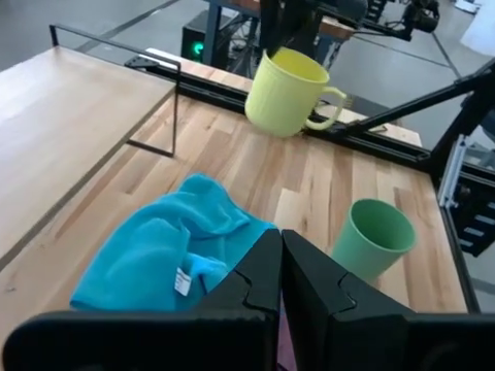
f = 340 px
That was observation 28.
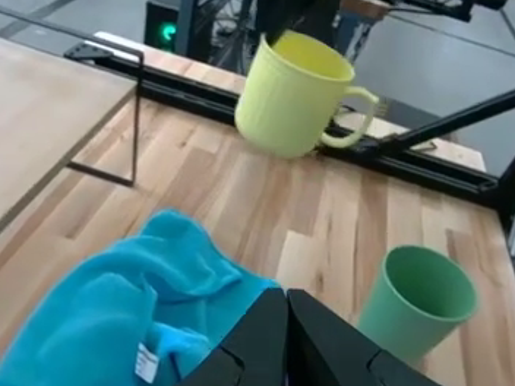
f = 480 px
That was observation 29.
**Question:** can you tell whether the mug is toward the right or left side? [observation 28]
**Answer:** right

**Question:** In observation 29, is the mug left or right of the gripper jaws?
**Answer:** right

